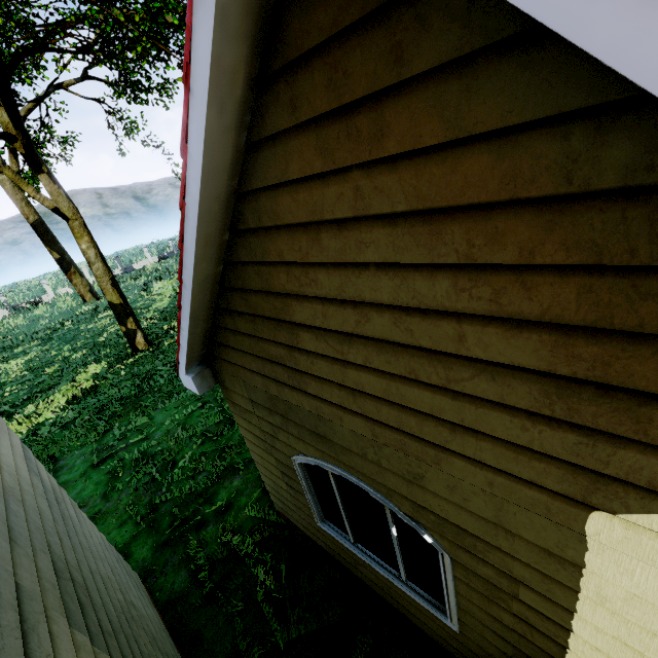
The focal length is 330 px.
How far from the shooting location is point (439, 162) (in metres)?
1.36

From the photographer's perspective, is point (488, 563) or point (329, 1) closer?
point (329, 1)

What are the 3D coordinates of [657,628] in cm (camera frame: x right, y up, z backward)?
(170, -155, -170)

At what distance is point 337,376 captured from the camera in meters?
2.58

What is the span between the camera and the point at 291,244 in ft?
7.23

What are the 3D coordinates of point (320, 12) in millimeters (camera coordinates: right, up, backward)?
(-37, 1330, -1384)

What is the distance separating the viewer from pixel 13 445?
355 cm

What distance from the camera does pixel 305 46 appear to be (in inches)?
58.6

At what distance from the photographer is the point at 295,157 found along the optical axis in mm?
1836

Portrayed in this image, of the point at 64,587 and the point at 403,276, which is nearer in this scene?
the point at 403,276

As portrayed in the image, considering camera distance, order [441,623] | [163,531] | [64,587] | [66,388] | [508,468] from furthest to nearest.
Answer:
[66,388] → [163,531] → [441,623] → [64,587] → [508,468]

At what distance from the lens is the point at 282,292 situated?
2.53 meters

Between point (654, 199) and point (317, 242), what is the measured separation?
4.90 feet

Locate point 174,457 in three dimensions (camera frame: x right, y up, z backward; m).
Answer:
(-3.82, -3.16, -8.13)

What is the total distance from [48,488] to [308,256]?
4.07 m

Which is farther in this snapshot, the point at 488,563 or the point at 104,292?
the point at 104,292

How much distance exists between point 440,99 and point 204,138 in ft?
4.11

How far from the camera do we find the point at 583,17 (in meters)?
0.73

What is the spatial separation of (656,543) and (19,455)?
5151 millimetres

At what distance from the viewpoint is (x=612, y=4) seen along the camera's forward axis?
70 centimetres

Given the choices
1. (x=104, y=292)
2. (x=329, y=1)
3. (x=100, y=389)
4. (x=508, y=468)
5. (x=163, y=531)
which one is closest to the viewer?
(x=329, y=1)

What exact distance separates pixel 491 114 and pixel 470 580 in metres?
3.24

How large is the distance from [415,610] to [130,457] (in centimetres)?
778
